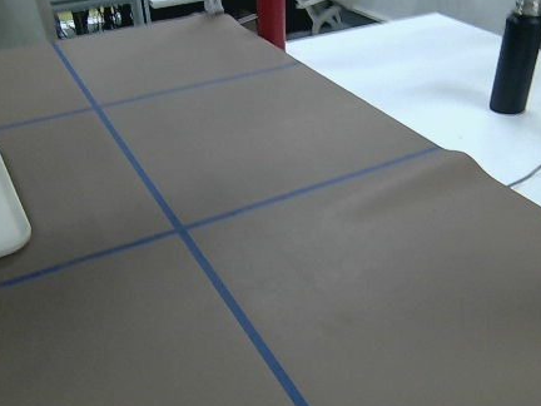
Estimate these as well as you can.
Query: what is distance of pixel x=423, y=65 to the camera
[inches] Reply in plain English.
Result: The camera sees pixel x=423, y=65 at a depth of 54.6 inches.
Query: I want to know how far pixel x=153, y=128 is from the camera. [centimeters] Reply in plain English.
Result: The camera sees pixel x=153, y=128 at a depth of 91.8 centimeters.
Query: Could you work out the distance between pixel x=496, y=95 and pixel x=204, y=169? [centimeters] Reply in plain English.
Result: Going straight from pixel x=496, y=95 to pixel x=204, y=169 covers 66.4 centimeters.
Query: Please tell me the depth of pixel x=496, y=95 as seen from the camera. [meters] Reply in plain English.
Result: Pixel x=496, y=95 has a depth from the camera of 1.155 meters.
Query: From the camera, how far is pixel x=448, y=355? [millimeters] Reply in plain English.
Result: Pixel x=448, y=355 is at a depth of 513 millimeters.
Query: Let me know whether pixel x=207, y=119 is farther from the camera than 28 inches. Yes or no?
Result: yes
